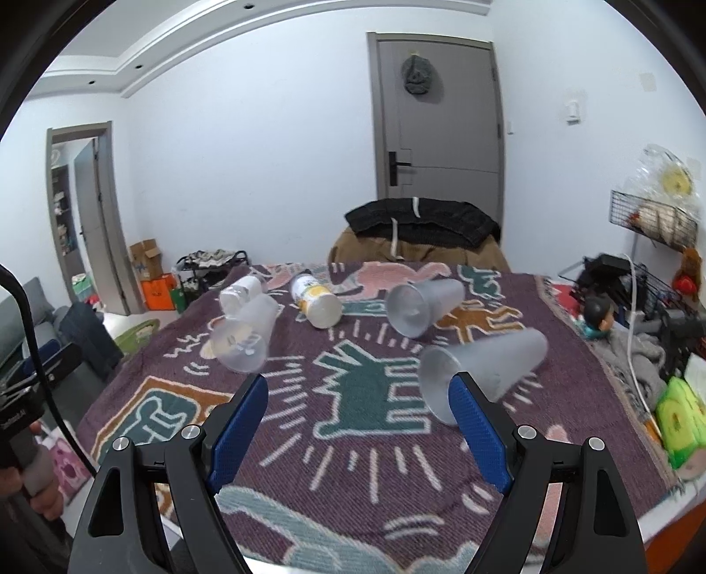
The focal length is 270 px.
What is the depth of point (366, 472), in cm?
22.1
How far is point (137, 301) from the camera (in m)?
2.091
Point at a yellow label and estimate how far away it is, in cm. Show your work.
Location: (316, 300)
Edge pixels: (301, 312), (329, 290)
Span in the image = √((329 - 301)² + (312 - 290)²) = 36 px
Actual span ≈ 5.9 cm
Distance = focal length · actual span / span in the image = 270 · 5.9 / 36 = 44.2 cm
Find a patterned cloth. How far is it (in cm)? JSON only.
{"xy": [371, 446], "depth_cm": 24.9}
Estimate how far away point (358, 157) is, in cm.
158.7
